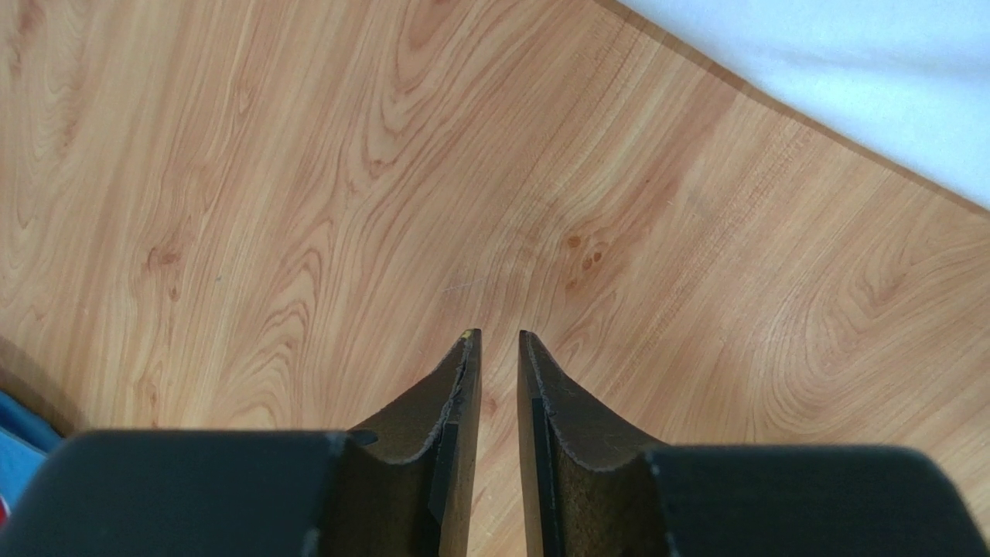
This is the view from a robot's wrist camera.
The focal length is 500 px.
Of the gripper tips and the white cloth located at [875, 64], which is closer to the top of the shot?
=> The white cloth located at [875, 64] is nearer the top of the shot than the gripper tips.
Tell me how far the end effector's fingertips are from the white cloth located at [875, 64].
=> That's about 14.8 cm.
